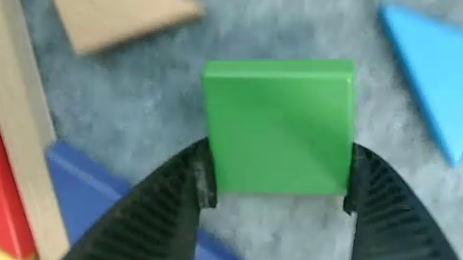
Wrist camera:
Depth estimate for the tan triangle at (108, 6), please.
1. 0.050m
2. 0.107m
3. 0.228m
2.
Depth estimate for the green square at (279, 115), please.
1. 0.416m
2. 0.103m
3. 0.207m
2.
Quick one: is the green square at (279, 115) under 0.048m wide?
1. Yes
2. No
1.
